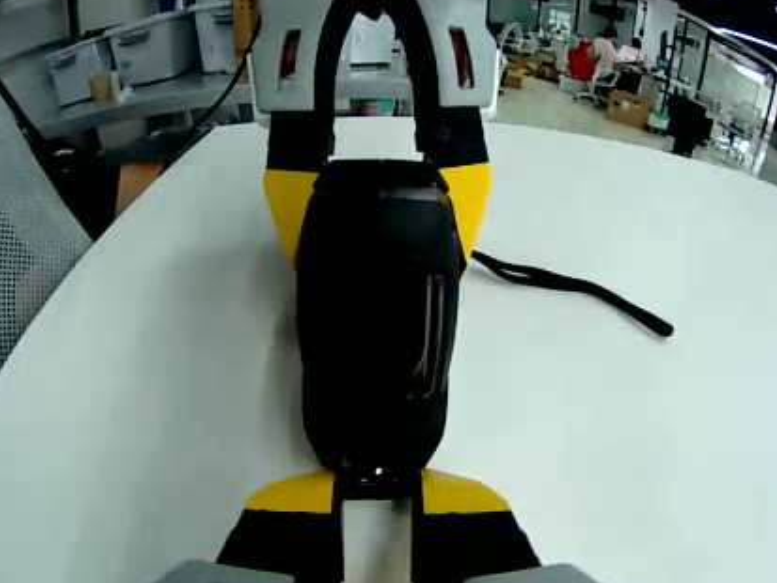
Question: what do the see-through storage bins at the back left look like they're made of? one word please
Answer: plastic

Question: Length of the case at (377, 307)? Roughly is fine.
Answer: 8 cm

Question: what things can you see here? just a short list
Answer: black object with a strap, grippers, table, mesh chair, storage bins, cardboard boxes

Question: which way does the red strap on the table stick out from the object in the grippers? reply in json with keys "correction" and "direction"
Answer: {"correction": "the strap is black, not red", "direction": "right"}

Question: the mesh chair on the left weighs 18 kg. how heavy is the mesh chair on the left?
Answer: the mesh chair weighs 18 kg.

